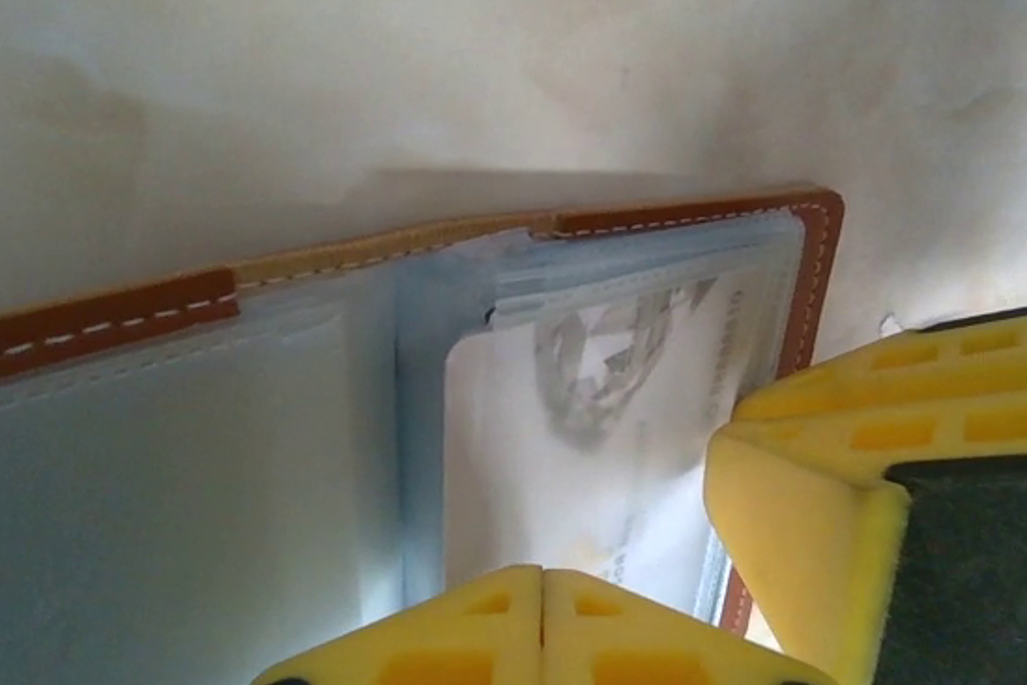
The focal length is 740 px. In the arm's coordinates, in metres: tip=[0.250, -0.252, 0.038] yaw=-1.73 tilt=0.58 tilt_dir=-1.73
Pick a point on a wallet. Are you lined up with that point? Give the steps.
Wallet: pixel (223, 465)
Going straight down, the gripper lands at: (507, 561)
Gap right in the picture ≈ -0.031 m
Gap up in the picture ≈ 0.022 m
Picture right, in the arm's axes = (cos(yaw), sin(yaw)) = (cos(-1.73), sin(-1.73)) = (-0.159, -0.987)
Picture up, in the arm's axes = (-sin(yaw), cos(yaw)) = (0.987, -0.159)
Move = gap right × picture right + gap up × picture up = -0.031 × (-0.159, -0.987) + 0.022 × (0.987, -0.159) = (0.027, 0.027) m
Target = tip + move = (0.250, -0.252) + (0.027, 0.027) = (0.277, -0.225) m
Length of the move = √(0.027² + 0.027²) = 0.038 m
Lined up (within 0.02 m)? 0.038 ≥ 0.02, so no
